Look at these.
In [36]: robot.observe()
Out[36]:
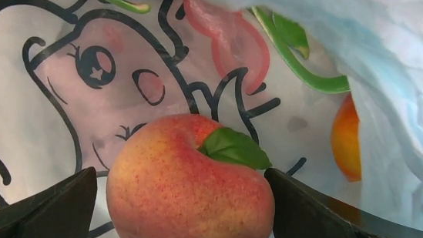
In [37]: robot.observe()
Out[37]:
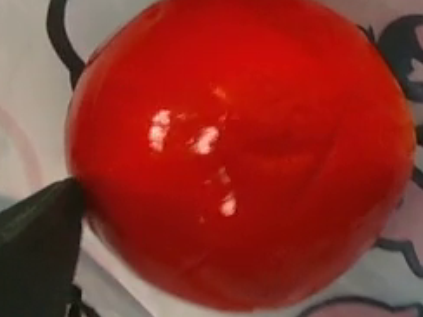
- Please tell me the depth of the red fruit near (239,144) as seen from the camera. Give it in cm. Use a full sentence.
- The distance between the camera and the red fruit near (239,144) comes out to 13.5 cm.
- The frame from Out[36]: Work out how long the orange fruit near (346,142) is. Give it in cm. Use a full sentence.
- The maximum extent of the orange fruit near (346,142) is roughly 4.3 cm.
